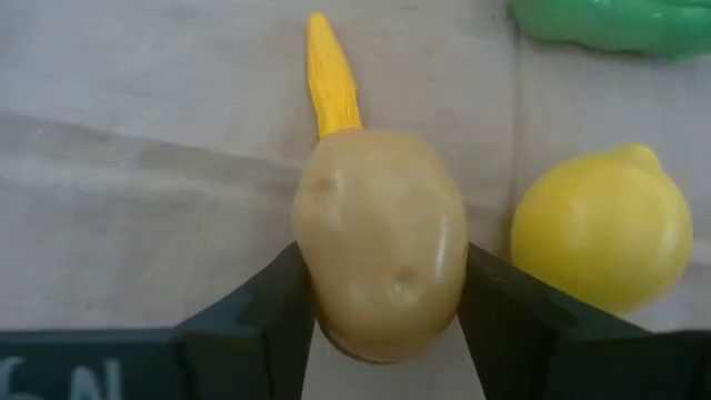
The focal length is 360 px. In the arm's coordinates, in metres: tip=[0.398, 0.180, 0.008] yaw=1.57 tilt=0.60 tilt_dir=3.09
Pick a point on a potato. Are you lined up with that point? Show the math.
Potato: at (380, 238)
Spot straight below the gripper: (387, 259)
Error right in the image ≈ -0.005 m
Error up in the image ≈ 0.002 m
Image right, in the arm's axes = (cos(yaw), sin(yaw)) = (cos(1.57), sin(1.57)) = (0.001, 1.000)
Image up, in the arm's axes = (-sin(yaw), cos(yaw)) = (-1.000, 0.001)
Move = error right × image right + error up × image up = -0.005 × (0.001, 1.000) + 0.002 × (-1.000, 0.001) = (-0.002, -0.005) m
Target = tip + move = (0.398, 0.180) + (-0.002, -0.005) = (0.396, 0.175) m
Length of the move = √((-0.002)² + (-0.005)²) = 0.005 m
Lined up (within 0.02 m)? 0.005 < 0.02, so yes
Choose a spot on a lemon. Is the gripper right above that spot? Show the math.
Lemon: at (600, 227)
Spot straight below the gripper: (387, 259)
Error right in the image ≈ 0.054 m
Error up in the image ≈ 0.007 m
Image right, in the arm's axes = (cos(yaw), sin(yaw)) = (cos(1.57), sin(1.57)) = (0.001, 1.000)
Image up, in the arm's axes = (-sin(yaw), cos(yaw)) = (-1.000, 0.001)
Move = error right × image right + error up × image up = 0.054 × (0.001, 1.000) + 0.007 × (-1.000, 0.001) = (-0.007, 0.054) m
Target = tip + move = (0.398, 0.180) + (-0.007, 0.054) = (0.391, 0.234) m
Length of the move = √((-0.007)² + 0.054²) = 0.054 m
Lined up (within 0.02 m)? 0.054 ≥ 0.02, so no
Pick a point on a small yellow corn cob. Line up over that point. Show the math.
Small yellow corn cob: at (334, 80)
Spot straight below the gripper: (387, 259)
Error right in the image ≈ -0.017 m
Error up in the image ≈ 0.062 m
Image right, in the arm's axes = (cos(yaw), sin(yaw)) = (cos(1.57), sin(1.57)) = (0.001, 1.000)
Image up, in the arm's axes = (-sin(yaw), cos(yaw)) = (-1.000, 0.001)
Move = error right × image right + error up × image up = -0.017 × (0.001, 1.000) + 0.062 × (-1.000, 0.001) = (-0.062, -0.017) m
Target = tip + move = (0.398, 0.180) + (-0.062, -0.017) = (0.336, 0.163) m
Length of the move = √((-0.062)² + (-0.017)²) = 0.064 m
Lined up already (within 0.02 m)? 0.064 ≥ 0.02, so no
